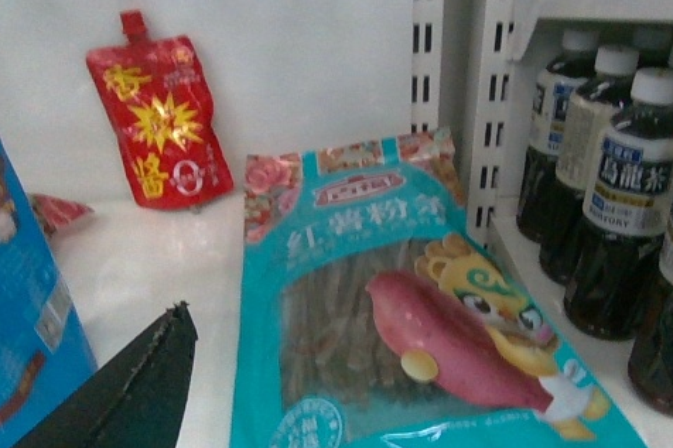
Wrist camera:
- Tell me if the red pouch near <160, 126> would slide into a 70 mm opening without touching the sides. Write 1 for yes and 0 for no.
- 0
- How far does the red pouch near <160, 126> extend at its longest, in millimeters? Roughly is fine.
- Approximately 176 mm.
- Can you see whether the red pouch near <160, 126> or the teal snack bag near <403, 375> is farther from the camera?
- Looks like the red pouch.
